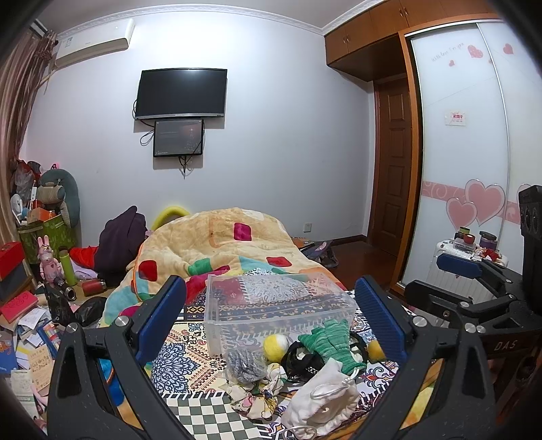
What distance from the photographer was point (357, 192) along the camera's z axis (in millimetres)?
2271

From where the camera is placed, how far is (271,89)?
1.616 m

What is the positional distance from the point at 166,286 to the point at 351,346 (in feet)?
0.955

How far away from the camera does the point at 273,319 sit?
10.97 inches

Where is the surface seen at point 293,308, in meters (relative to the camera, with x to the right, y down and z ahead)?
(0.049, 0.197, 0.427)

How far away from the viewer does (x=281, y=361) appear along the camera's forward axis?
9.18 inches

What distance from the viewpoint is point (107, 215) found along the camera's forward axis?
52.50 inches

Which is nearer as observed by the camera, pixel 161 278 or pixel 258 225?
pixel 161 278

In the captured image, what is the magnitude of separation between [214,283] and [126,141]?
154.1 cm

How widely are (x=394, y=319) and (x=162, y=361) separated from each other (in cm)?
32.4

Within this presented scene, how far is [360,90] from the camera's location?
77.56 inches

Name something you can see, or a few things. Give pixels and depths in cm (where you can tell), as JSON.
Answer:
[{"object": "rumpled yellow quilt", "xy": [216, 244], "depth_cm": 85.9}, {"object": "grey scrubber", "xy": [245, 364], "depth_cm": 21.4}, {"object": "green knit glove", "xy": [330, 342], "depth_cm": 24.8}, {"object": "yellow-white ball", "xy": [276, 345], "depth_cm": 25.0}, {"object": "clear plastic box", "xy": [271, 304]}, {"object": "white drawstring pouch", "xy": [322, 402]}]

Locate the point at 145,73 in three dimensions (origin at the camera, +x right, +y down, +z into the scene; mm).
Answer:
(-1002, -1150, 1113)

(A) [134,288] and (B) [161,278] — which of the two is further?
(B) [161,278]

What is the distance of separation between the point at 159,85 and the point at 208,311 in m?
1.683

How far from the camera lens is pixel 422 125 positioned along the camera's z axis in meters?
1.014

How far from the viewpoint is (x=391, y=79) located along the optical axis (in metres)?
1.661

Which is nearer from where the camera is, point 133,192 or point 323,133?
point 133,192
